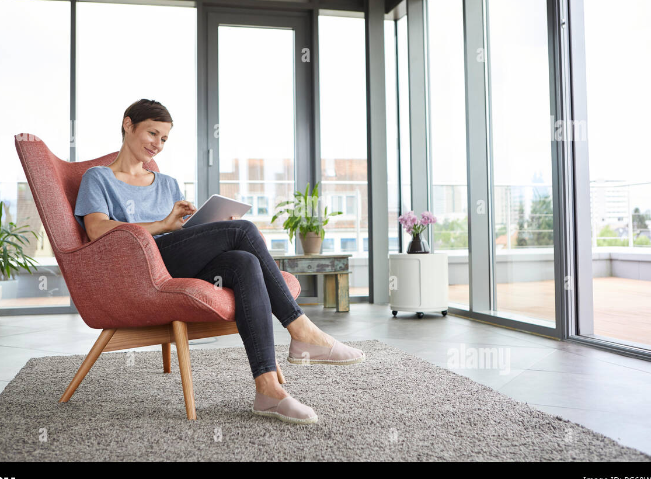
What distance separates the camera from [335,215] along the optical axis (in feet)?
15.2

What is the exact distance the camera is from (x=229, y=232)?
1.76 meters

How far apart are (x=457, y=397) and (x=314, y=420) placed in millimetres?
520

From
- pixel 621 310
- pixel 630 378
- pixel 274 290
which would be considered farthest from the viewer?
pixel 621 310

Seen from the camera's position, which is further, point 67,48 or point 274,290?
point 67,48

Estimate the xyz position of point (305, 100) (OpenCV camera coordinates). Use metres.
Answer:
(-0.17, -1.17, 4.73)

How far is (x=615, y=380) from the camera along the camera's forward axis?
2058mm

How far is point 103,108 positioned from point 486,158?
2938 millimetres

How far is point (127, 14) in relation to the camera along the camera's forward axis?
14.7 ft

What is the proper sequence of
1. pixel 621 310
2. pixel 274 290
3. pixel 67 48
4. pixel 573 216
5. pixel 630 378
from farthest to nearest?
1. pixel 67 48
2. pixel 621 310
3. pixel 573 216
4. pixel 630 378
5. pixel 274 290

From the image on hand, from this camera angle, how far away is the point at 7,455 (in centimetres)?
130

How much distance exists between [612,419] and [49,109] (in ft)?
14.0

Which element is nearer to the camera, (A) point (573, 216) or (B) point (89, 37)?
(A) point (573, 216)

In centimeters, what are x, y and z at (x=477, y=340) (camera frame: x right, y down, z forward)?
(77, 52, 290)

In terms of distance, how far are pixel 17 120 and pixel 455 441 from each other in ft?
13.7

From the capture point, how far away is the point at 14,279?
424cm

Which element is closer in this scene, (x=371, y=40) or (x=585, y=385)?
(x=585, y=385)

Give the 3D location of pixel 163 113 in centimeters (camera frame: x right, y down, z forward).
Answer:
(-58, -45, 198)

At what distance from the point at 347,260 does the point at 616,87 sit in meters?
2.08

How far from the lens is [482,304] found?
3.70 m

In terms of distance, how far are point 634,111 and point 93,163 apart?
2667mm

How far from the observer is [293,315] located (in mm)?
1723

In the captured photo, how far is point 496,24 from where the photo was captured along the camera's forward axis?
3.57 meters
